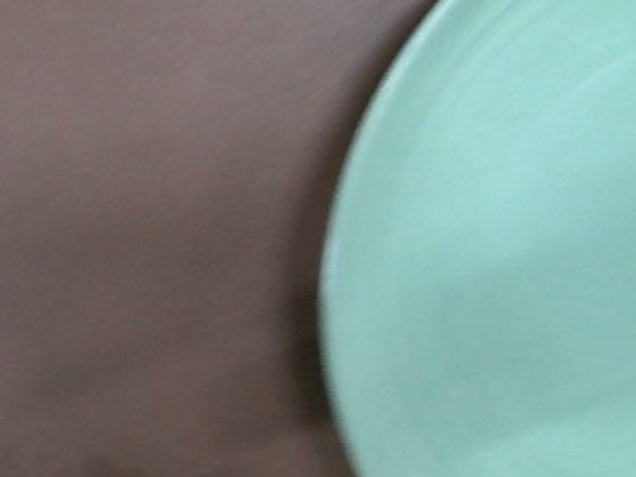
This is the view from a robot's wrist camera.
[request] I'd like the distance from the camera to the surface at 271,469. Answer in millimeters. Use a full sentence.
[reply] From where the picture was taken, the surface at 271,469 is about 208 mm away.
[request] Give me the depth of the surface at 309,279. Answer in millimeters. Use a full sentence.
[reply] Looking through the camera, the surface at 309,279 is about 199 mm away.
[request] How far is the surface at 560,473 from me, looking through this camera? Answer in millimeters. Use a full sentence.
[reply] Measured from the camera, the surface at 560,473 is 209 mm away.
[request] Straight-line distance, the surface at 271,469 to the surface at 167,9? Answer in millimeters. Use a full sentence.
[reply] Taking depth into account, the surface at 271,469 and the surface at 167,9 are 122 mm apart.
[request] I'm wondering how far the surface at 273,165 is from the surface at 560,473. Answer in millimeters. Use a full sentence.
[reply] Measured in 3D, the distance from the surface at 560,473 to the surface at 273,165 is 111 mm.
